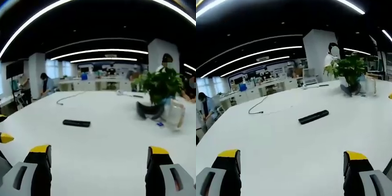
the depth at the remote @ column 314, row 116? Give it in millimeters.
Depth: 403 millimetres.
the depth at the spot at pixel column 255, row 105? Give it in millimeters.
Depth: 798 millimetres.
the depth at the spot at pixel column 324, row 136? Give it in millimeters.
Depth: 287 millimetres.
